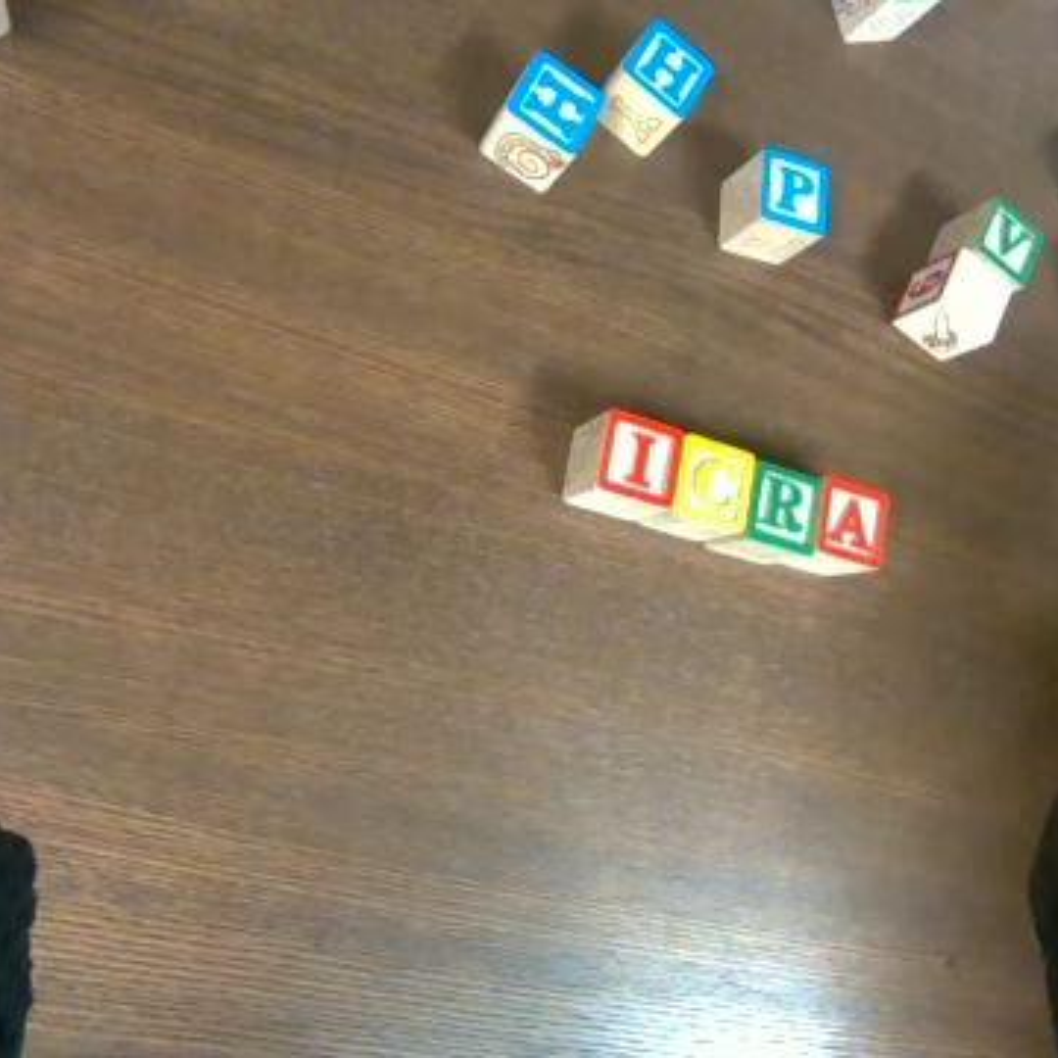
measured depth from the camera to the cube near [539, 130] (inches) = 13.1
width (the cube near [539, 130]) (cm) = 3.1
